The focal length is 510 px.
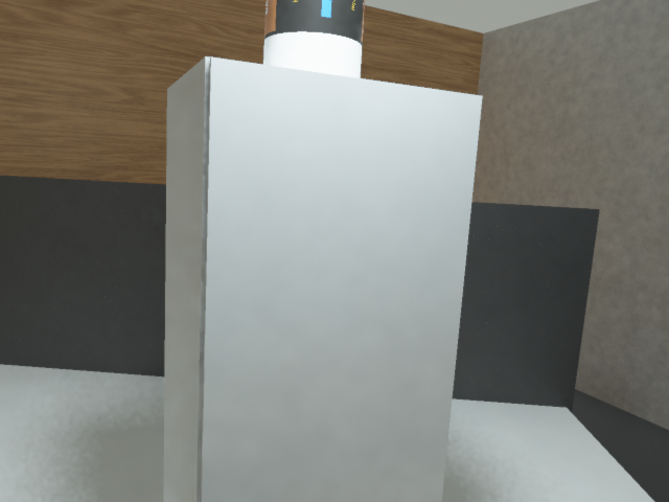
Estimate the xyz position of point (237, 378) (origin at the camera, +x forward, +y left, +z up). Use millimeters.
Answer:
(387, 74, -97)

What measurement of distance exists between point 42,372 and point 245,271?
0.958m

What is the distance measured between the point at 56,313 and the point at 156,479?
1.749 feet

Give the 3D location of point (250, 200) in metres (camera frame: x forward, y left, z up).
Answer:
(0.369, 0.061, 0.037)

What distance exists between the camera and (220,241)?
0.364m

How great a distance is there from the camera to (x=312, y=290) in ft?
1.321

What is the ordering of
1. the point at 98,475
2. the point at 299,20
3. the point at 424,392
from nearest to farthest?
the point at 299,20, the point at 424,392, the point at 98,475

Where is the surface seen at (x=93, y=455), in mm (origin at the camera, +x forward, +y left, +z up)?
(805, 386, -328)

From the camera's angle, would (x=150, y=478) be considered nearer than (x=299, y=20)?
No

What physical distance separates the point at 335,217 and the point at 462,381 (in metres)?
0.815

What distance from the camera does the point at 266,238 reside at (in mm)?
379

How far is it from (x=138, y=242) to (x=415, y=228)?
2.642 ft

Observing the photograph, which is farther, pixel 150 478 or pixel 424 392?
pixel 150 478

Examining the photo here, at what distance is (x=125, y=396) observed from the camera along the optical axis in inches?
39.90

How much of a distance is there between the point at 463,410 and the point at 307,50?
858 mm

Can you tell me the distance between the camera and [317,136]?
0.384 metres

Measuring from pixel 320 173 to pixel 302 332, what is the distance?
0.126 meters

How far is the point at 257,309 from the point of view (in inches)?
15.15

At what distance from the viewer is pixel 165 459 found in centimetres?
54.5

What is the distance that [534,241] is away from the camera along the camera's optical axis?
3.466 ft

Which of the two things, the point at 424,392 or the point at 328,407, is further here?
the point at 424,392

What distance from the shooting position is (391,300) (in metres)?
0.438

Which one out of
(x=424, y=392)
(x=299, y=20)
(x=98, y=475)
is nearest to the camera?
(x=299, y=20)
